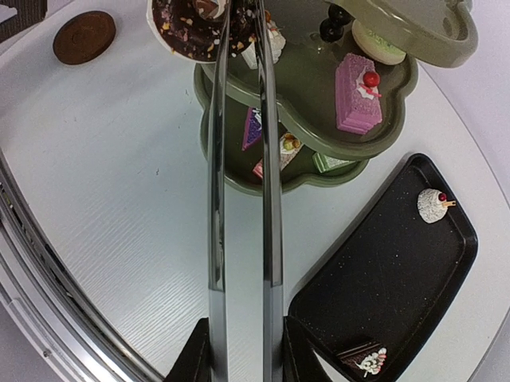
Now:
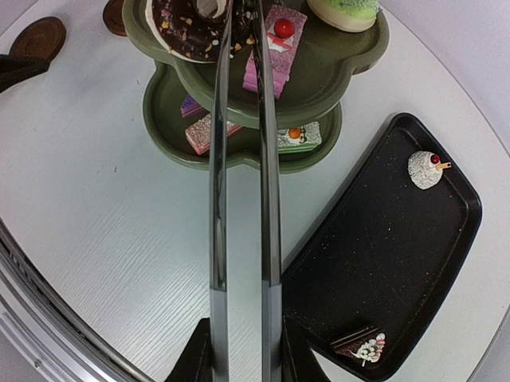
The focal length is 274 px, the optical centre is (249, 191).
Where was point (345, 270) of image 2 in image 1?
[356, 288]
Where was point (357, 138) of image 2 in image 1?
[377, 172]
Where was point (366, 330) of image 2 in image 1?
[370, 345]
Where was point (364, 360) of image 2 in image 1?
[366, 372]
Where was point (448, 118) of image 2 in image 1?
[455, 161]
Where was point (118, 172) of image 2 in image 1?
[160, 175]
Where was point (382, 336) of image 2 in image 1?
[383, 350]
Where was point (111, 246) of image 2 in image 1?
[144, 245]
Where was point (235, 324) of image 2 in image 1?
[254, 329]
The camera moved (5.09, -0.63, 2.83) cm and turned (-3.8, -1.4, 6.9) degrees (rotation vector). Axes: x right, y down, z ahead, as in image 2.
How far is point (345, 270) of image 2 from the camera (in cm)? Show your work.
In image 1: (356, 288)
Lens distortion: too large to triangulate
Depth ≈ 32.5 cm
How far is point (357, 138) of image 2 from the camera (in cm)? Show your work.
In image 1: (377, 172)
Lens distortion: too large to triangulate
Depth ≈ 35.0 cm
